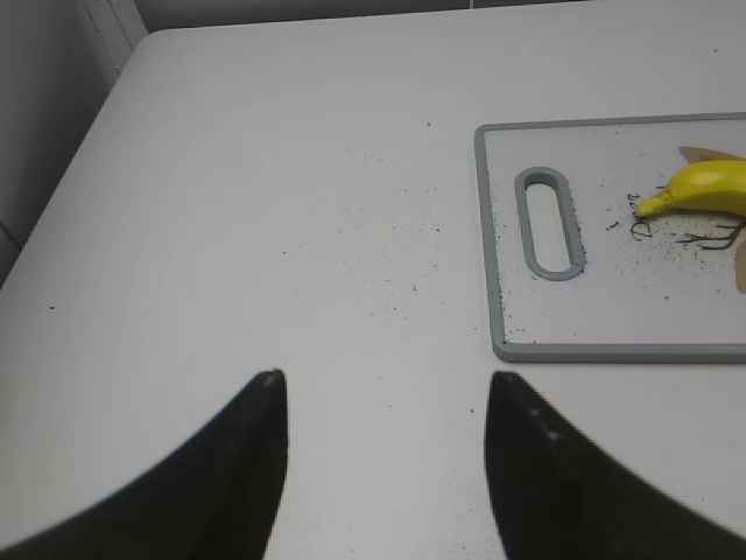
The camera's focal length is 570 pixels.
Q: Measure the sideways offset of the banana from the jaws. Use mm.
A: right: 226 millimeters
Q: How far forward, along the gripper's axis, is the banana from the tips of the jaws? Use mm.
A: 294 millimeters
